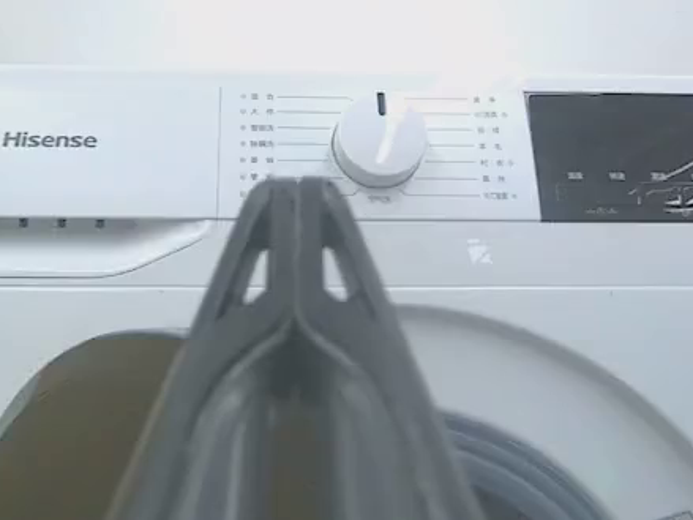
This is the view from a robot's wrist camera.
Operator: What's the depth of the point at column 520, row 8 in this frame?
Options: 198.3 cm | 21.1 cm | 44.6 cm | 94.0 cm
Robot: 94.0 cm
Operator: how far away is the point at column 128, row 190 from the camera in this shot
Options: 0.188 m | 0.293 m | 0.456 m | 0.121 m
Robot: 0.456 m
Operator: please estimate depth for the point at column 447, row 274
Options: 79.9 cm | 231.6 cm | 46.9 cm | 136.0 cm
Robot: 46.9 cm
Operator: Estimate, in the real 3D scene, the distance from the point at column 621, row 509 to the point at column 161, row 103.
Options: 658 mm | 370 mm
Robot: 370 mm
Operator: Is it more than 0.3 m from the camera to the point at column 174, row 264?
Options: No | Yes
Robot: Yes
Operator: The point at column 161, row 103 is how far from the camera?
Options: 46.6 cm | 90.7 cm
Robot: 46.6 cm
